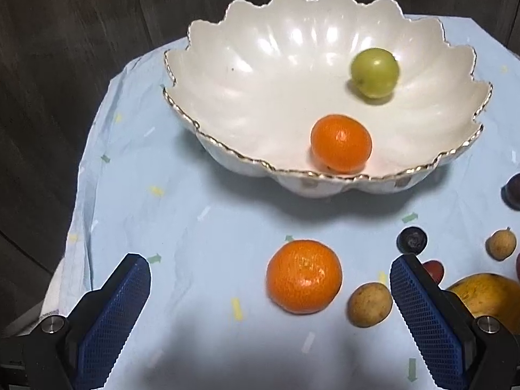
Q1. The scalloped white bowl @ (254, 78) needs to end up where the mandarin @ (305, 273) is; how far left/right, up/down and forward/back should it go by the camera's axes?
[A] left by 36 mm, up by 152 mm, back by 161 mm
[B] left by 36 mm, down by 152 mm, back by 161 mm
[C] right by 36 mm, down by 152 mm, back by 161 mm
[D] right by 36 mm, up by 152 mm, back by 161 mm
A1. C

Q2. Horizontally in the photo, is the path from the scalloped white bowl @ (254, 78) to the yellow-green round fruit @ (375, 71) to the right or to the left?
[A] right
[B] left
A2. A

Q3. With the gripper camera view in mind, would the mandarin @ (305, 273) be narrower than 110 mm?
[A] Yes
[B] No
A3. A

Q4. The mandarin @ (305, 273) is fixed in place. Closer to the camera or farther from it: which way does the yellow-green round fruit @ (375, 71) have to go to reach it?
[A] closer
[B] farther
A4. A

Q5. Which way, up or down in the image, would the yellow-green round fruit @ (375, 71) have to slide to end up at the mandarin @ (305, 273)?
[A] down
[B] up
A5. A

